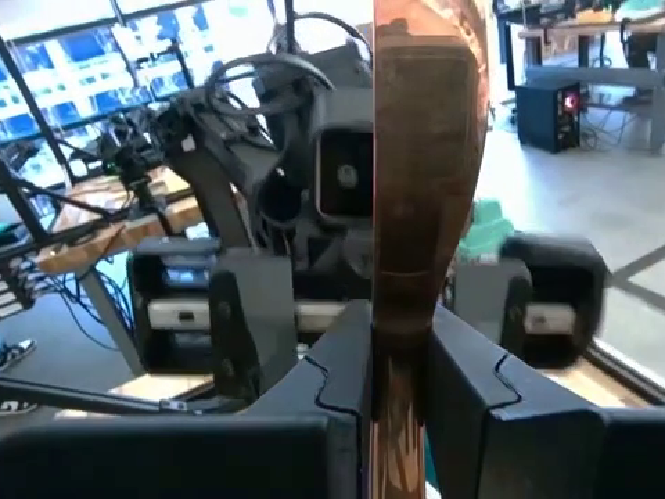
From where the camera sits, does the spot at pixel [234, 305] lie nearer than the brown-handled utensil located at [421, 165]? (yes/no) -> No
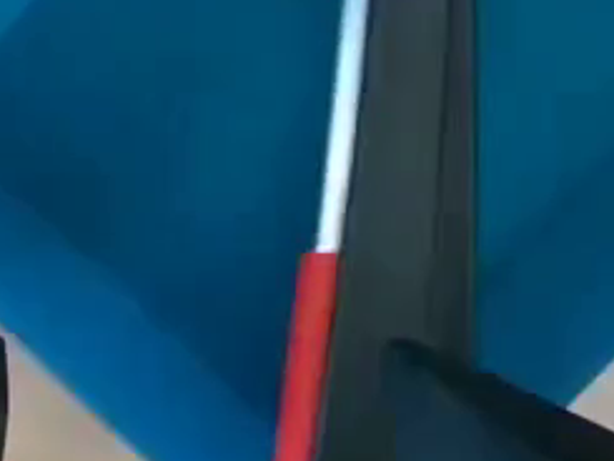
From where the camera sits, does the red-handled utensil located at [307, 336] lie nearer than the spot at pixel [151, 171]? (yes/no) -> Yes
